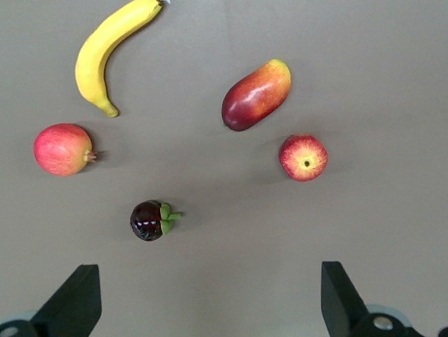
Question: To swap the places of the yellow banana and the apple, which way in the image must the yellow banana move, right or left?
Answer: Right.

Question: If the apple drifted to the left in the image, would it gain clearance from the yellow banana?
Answer: No.

